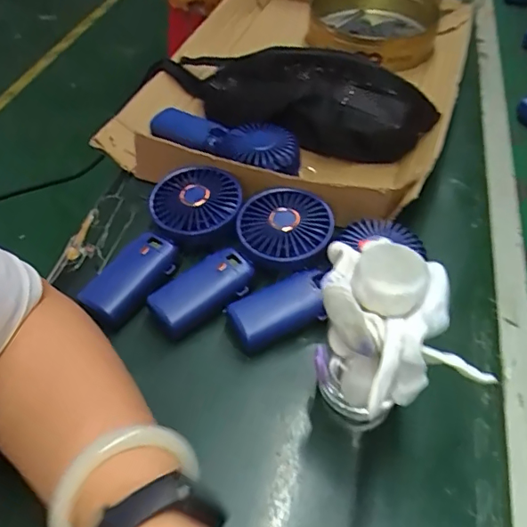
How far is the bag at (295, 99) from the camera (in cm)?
59.9
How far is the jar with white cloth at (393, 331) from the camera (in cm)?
34.0
